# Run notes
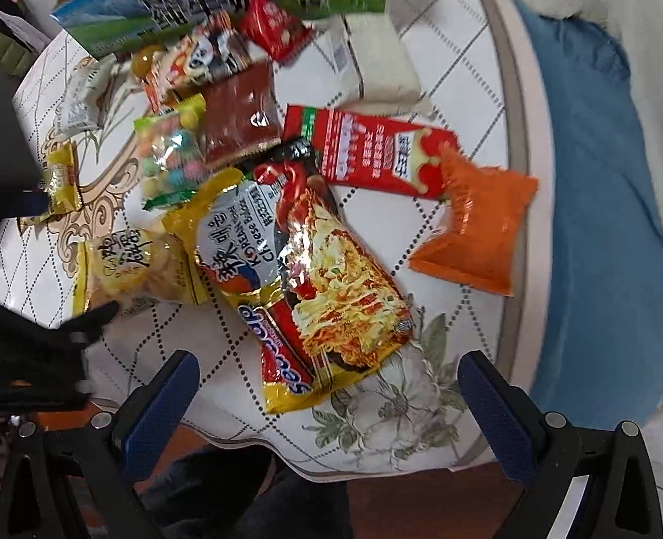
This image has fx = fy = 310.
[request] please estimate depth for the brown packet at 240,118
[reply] 0.231 meters
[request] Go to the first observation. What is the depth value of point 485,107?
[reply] 0.236 meters
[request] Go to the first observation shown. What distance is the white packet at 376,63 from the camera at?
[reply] 0.220 meters
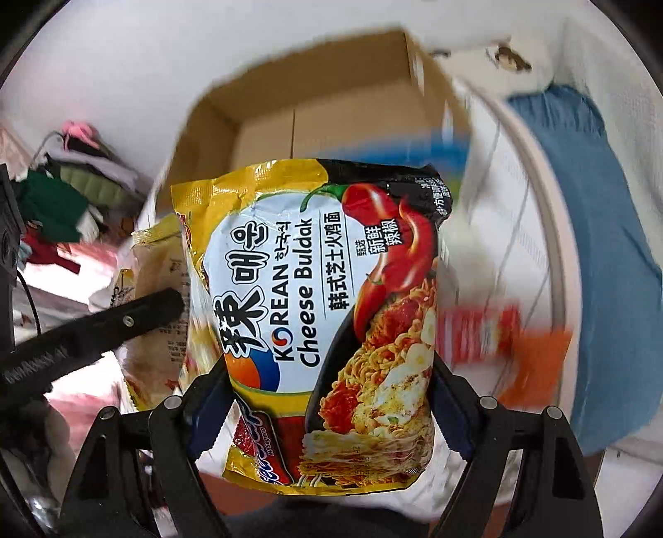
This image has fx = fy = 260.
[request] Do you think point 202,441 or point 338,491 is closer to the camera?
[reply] Point 202,441
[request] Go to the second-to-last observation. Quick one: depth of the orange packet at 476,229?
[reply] 0.215 meters
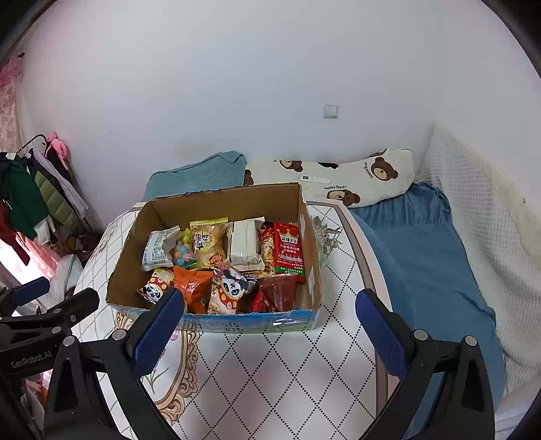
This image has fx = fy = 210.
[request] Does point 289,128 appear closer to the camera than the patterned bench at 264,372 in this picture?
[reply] No
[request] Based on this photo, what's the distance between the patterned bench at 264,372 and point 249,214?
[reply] 0.296 meters
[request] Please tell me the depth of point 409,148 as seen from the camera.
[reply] 0.962 meters
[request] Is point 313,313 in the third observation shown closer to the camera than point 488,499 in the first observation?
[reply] Yes
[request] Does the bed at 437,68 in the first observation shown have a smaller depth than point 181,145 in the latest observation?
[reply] Yes
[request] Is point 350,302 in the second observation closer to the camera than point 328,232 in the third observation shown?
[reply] Yes
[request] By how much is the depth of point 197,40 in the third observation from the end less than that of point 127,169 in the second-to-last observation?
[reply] 0.977 meters
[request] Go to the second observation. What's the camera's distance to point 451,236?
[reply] 0.216 meters
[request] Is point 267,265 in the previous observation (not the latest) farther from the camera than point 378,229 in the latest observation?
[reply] No
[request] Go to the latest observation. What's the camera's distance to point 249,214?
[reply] 0.424 meters
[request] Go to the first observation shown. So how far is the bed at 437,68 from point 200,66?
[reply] 0.222 meters
